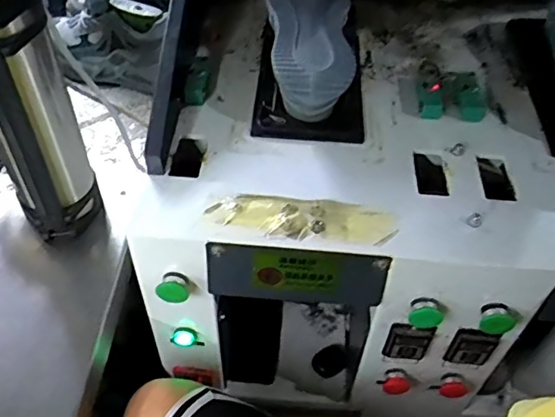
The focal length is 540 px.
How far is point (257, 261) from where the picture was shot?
2.041 ft

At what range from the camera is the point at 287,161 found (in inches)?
27.35

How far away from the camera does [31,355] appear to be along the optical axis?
0.661m

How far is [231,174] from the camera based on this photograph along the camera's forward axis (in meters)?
0.676

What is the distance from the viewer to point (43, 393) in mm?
624

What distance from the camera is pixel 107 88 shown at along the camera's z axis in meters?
1.016

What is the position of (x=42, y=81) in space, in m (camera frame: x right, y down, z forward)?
(-0.285, -0.153, 0.654)

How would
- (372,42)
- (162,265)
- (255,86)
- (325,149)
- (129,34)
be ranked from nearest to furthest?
1. (162,265)
2. (325,149)
3. (255,86)
4. (372,42)
5. (129,34)

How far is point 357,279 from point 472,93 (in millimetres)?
329

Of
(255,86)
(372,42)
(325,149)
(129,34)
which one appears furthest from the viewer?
(129,34)

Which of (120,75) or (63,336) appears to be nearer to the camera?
(63,336)

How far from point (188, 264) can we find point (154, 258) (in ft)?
0.135

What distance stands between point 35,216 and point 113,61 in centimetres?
37.7

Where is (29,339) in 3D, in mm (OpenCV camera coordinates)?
(-312, 164, 678)

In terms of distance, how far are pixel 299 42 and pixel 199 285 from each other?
339 mm

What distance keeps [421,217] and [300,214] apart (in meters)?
0.140

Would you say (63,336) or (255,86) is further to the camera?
(255,86)

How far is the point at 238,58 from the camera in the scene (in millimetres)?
837

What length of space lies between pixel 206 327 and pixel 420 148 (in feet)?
1.236

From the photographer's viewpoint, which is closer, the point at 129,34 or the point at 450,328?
the point at 450,328

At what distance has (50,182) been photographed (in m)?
0.714

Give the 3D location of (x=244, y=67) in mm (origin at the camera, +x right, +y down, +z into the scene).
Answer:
(-51, -212, 822)

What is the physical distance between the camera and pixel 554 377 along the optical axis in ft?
2.936
